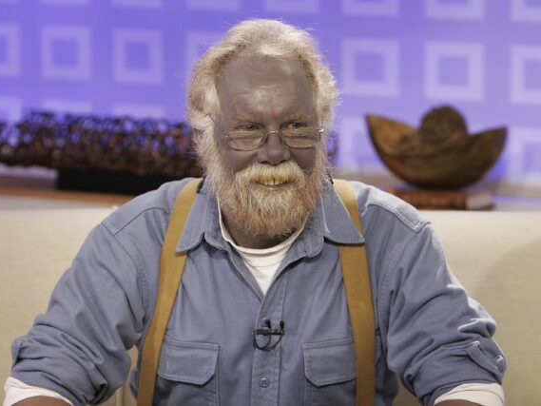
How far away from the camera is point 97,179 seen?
8.54 meters

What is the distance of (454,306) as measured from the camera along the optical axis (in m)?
4.18

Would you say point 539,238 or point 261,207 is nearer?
point 261,207

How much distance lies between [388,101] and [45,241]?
4.37m

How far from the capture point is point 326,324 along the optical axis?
4332 millimetres

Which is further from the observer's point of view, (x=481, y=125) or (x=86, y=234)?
(x=481, y=125)

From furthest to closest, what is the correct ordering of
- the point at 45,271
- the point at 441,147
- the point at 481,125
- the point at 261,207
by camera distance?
the point at 481,125 > the point at 441,147 > the point at 45,271 > the point at 261,207

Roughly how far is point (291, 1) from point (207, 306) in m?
5.32

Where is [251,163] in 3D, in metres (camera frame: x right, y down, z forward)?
(-0.04, -0.08, 4.27)

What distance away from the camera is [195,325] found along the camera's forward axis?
14.3 ft

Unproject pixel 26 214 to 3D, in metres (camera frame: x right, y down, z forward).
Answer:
(-0.64, 0.03, 5.25)

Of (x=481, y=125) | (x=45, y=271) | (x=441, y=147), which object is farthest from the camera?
(x=481, y=125)

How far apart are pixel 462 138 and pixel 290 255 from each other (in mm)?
3253

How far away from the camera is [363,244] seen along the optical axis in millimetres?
4457

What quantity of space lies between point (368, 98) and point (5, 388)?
546cm

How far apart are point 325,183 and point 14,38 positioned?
6149 millimetres

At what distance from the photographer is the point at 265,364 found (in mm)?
4301

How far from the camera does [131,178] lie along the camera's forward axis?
838 centimetres

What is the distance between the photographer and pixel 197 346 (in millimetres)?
4324

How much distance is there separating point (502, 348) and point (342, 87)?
4598mm

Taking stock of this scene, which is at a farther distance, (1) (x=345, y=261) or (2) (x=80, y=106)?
(2) (x=80, y=106)

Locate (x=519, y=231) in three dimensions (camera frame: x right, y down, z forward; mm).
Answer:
(631, 72, 5107)

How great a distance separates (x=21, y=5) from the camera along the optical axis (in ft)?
34.4
